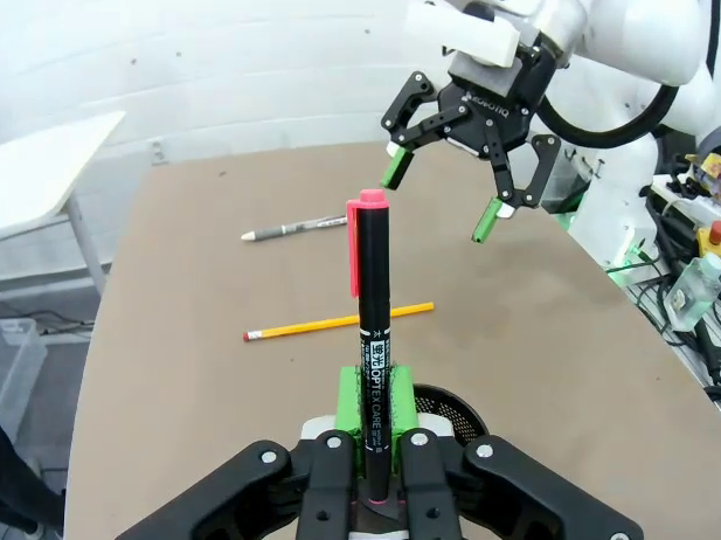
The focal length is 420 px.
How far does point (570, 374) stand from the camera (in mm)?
347

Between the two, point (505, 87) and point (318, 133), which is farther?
point (318, 133)

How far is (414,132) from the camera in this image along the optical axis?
1.084 ft

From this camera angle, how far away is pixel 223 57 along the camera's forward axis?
127.7cm

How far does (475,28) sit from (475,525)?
320 mm

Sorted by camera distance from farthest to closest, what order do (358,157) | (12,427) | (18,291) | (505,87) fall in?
1. (18,291)
2. (12,427)
3. (358,157)
4. (505,87)

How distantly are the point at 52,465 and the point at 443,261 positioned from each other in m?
1.53

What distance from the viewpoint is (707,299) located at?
0.50 m

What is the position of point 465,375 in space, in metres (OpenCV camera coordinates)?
(0.090, 0.091, 0.349)

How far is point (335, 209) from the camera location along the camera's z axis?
548 mm

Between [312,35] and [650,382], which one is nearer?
[650,382]

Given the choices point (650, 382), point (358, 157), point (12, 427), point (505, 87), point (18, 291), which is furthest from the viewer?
point (18, 291)

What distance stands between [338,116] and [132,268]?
1.22 meters

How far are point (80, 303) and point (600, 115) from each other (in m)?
2.03

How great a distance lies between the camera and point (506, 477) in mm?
86

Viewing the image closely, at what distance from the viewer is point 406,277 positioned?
448mm

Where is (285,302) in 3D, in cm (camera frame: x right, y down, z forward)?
(-7.4, 3.2, 41.5)

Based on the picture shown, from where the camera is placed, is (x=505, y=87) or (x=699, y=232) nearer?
(x=505, y=87)

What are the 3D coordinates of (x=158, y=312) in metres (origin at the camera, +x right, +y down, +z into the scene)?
(-0.206, 0.043, 0.398)

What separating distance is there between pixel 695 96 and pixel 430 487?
658mm

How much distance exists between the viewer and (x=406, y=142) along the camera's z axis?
33.4cm

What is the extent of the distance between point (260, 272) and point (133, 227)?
21.6 cm

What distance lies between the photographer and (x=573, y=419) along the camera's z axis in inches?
12.27
